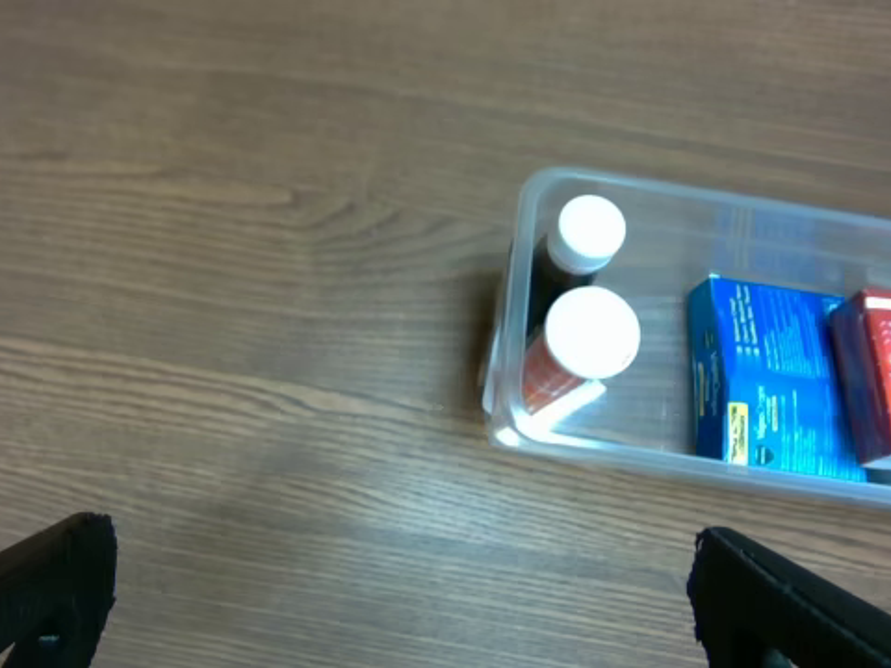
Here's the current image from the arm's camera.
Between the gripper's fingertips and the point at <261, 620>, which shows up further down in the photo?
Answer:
The point at <261, 620> is further down in the photo.
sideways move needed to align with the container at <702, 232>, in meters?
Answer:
0.159m to the right to line up with the container at <702, 232>.
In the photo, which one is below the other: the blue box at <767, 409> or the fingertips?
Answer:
In the photo, the fingertips are below the blue box at <767, 409>.
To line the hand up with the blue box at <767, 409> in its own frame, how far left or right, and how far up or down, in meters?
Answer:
The alignment correction needed for the blue box at <767, 409> in the tool frame is 0.194m to the right and 0.103m down.
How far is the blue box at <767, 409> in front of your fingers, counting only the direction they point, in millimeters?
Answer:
About 199mm, forward only.
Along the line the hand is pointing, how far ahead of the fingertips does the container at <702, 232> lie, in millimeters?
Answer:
239mm from the fingertips.
